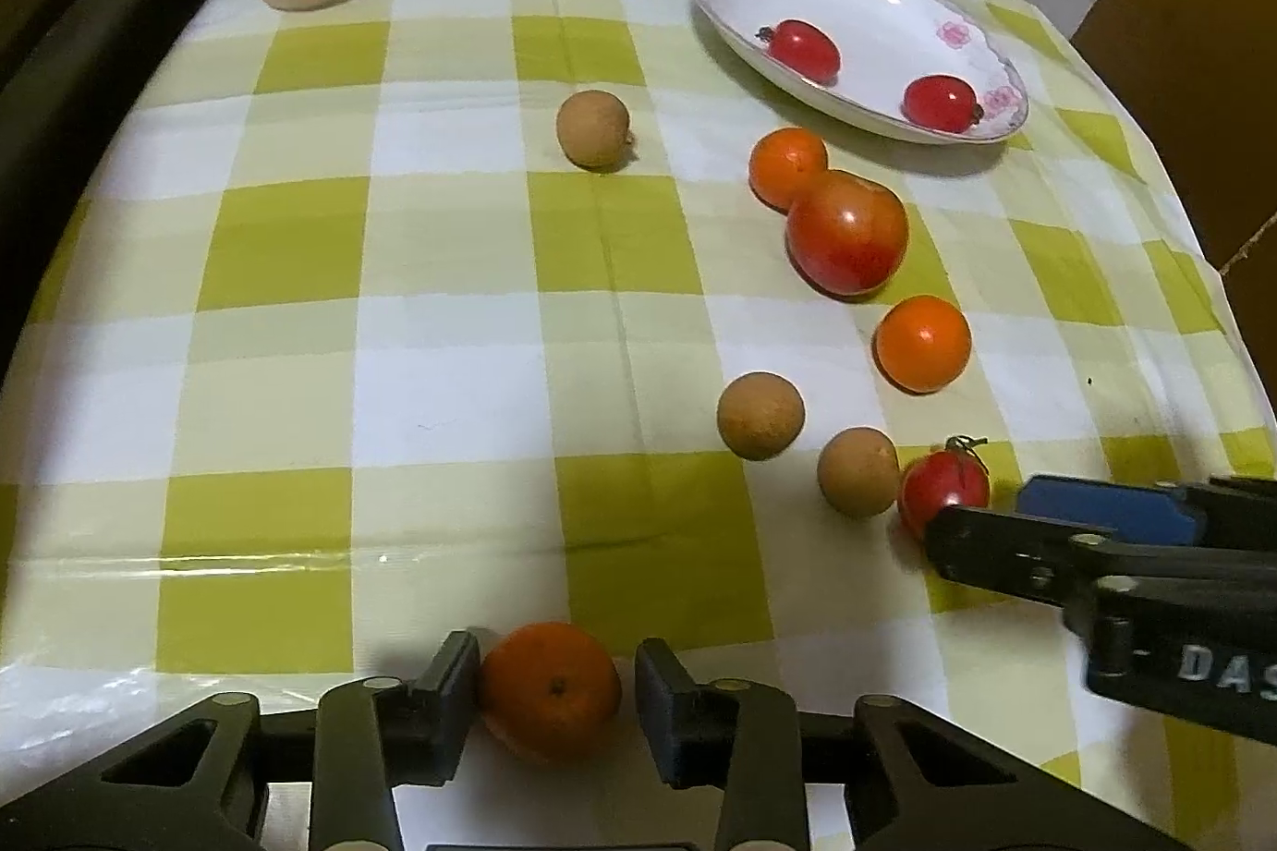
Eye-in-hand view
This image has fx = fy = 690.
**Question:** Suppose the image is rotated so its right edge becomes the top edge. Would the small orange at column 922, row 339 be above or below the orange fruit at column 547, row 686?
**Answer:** Above.

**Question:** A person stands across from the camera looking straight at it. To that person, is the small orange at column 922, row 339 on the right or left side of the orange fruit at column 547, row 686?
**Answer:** Left.

